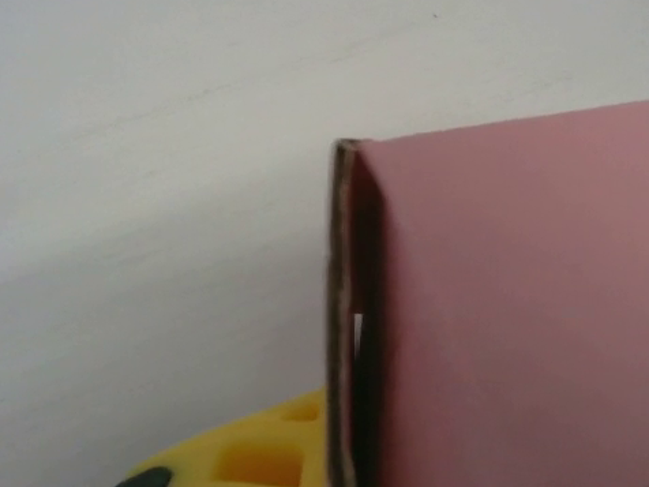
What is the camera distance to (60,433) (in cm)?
14.2

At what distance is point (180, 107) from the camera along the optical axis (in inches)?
8.28

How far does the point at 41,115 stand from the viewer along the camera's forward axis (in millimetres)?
213

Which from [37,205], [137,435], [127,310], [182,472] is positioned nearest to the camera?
[182,472]

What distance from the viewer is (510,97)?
7.94 inches

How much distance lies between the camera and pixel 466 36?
0.225 metres

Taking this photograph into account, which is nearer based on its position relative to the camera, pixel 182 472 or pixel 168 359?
pixel 182 472

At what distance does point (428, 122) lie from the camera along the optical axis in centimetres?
19.7

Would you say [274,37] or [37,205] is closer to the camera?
[37,205]

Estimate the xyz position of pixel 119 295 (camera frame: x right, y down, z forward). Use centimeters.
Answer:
(-6.1, 1.5, 16.4)

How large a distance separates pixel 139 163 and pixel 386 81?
0.100 metres

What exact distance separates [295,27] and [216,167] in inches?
3.38

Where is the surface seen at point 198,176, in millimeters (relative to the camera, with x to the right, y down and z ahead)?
(-44, -23, 189)

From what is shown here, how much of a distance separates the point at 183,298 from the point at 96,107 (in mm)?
100

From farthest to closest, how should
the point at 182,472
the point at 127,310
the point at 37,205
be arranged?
the point at 37,205, the point at 127,310, the point at 182,472

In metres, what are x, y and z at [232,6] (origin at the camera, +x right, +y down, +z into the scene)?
(-0.043, -0.111, 0.249)

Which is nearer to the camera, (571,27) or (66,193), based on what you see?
(66,193)

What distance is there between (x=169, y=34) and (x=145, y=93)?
40 millimetres

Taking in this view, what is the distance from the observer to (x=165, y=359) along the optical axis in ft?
0.497

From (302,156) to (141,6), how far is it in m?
0.130

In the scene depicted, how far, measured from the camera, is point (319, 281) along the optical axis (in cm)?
16.2

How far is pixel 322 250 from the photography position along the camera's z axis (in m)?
0.168
